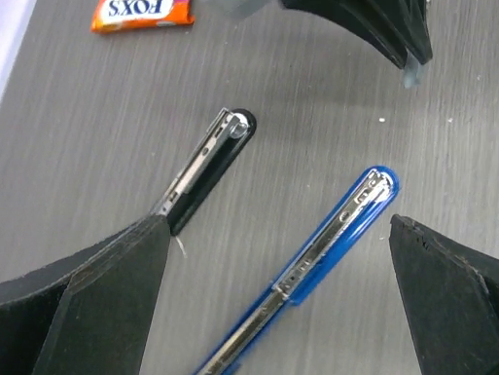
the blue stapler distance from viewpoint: 33 cm.
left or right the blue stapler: Right.
